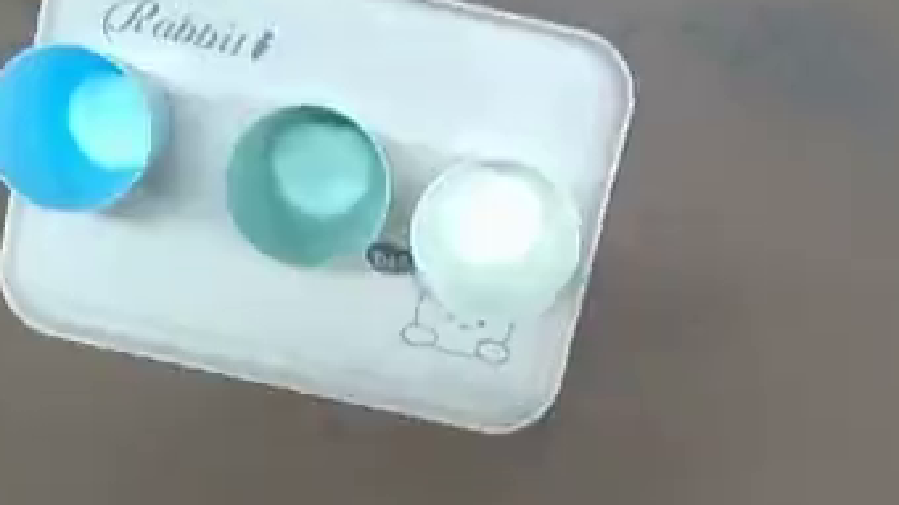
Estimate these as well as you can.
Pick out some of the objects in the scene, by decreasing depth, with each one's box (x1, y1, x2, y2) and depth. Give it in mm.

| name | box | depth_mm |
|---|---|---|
| white cup | [410, 161, 582, 320] | 550 |
| teal green cup | [227, 106, 391, 267] | 530 |

